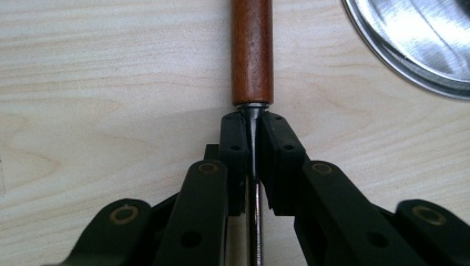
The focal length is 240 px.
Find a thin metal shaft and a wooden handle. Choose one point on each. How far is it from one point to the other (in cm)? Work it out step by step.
Thin metal shaft: at (252, 110), depth ≈ 9.5 cm
Wooden handle: at (252, 13), depth ≈ 8.9 cm
Offset across the image ≈ 3.5 cm
Depth offset = 9.5 − 8.9 = 0.6 cm
Straight-line distance = √(offset across the image² + depth offset²) = √(3.5² + 0.6²) = 3.6 cm
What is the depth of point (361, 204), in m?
0.06
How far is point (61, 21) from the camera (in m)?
0.11
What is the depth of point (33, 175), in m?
0.10
